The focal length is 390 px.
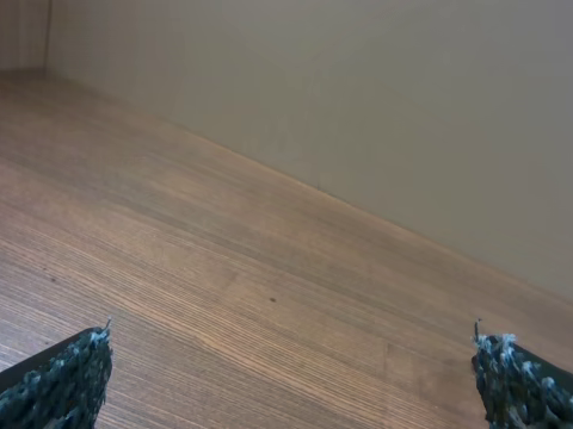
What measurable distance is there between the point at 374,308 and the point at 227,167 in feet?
0.974

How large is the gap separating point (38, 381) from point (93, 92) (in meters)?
0.664

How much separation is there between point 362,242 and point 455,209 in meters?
0.178

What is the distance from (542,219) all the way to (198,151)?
0.533m

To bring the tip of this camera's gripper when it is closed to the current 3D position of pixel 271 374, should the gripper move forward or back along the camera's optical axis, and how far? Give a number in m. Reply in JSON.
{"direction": "forward", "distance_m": 0.206}

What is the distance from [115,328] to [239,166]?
1.156 ft

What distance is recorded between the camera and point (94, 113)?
1.870 ft

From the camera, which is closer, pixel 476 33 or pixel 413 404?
pixel 413 404

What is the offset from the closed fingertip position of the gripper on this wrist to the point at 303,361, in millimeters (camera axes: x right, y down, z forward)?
(12, 89, 227)

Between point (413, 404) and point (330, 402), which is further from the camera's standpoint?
point (413, 404)

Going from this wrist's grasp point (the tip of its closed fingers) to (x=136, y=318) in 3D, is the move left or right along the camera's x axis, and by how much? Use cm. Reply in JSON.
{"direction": "left", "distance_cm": 11.7}

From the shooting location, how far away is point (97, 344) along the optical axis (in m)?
0.091

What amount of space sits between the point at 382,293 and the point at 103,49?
57.3cm

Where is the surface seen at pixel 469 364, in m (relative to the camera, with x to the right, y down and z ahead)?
(0.192, 0.157, 0.397)

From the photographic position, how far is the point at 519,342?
1.526 ft

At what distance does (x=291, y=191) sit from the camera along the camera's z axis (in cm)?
59.1

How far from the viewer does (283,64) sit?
22.58 inches

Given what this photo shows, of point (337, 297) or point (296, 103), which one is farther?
point (296, 103)

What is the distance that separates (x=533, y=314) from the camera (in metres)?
0.542

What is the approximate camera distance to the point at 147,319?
30.4 cm

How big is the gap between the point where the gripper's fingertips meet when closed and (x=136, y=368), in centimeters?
21.3

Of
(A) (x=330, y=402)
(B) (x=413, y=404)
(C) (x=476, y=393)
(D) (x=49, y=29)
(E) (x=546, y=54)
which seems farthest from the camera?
(D) (x=49, y=29)

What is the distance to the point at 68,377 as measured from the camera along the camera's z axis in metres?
0.080

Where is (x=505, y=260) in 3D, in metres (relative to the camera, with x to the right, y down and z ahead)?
(0.355, 0.075, 0.611)

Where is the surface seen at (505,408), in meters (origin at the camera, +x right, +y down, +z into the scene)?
(0.048, 0.043, 0.083)

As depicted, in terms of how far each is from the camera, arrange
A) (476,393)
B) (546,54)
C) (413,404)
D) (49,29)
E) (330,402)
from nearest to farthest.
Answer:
1. (330,402)
2. (413,404)
3. (476,393)
4. (546,54)
5. (49,29)

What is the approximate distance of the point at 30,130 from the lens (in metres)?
0.471
